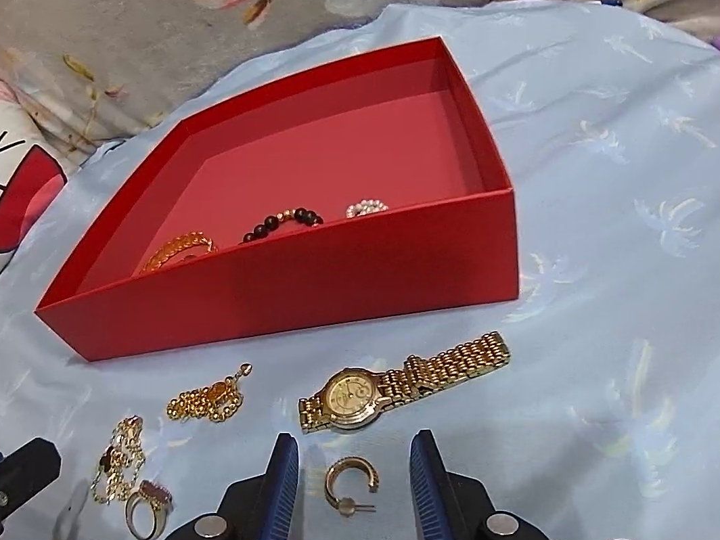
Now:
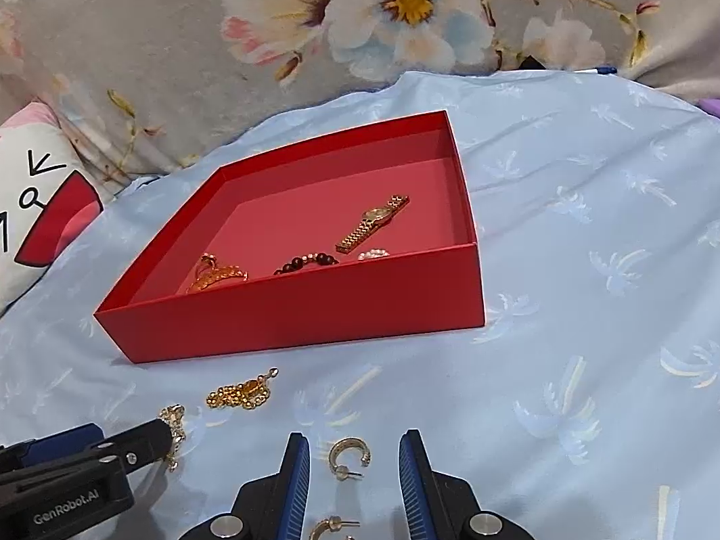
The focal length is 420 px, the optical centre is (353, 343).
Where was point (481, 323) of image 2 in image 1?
[515, 294]
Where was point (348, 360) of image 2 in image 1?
[341, 351]
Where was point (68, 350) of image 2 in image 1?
[27, 347]
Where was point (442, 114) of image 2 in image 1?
[437, 40]
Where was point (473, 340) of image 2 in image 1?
[507, 317]
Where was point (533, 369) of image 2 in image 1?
[589, 360]
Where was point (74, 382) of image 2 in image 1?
[32, 387]
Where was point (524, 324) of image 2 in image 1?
[570, 295]
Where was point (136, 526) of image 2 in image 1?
out of view
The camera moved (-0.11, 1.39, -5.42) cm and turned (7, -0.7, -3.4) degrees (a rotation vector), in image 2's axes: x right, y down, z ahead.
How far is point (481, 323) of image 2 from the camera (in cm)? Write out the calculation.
In image 1: (515, 294)
Lens distortion: too large to triangulate
Depth: about 20.4 cm
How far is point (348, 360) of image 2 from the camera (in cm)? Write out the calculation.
In image 1: (341, 351)
Lens distortion: small
With the camera's turn undone = (341, 351) rotated by (-7, 0.7, 3.4) degrees = (344, 402)
Shift in y = 402 - 360 = 42 px
Pixels from centre = 402 - 343 = 59 px
Depth = (focal length * move down - pixels from centre * move ahead) / shift = (420 * 1.39 - 59 * (-5.42)) / 42 = (583.8 - (-319.78)) / 42 = 903.58 / 42 = 21.5 cm
